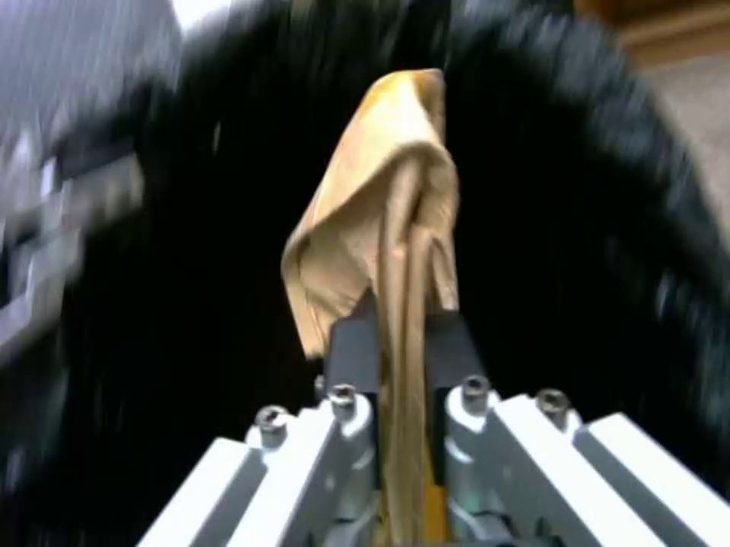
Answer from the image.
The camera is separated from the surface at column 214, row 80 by 17.1 centimetres.
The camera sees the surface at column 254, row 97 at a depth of 18.4 centimetres.
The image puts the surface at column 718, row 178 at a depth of 58.4 centimetres.
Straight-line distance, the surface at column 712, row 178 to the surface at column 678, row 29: 57.4 centimetres.
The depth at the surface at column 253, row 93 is 18.3 centimetres.
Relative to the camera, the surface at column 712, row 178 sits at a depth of 58.8 centimetres.
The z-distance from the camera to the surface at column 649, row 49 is 101.3 centimetres.
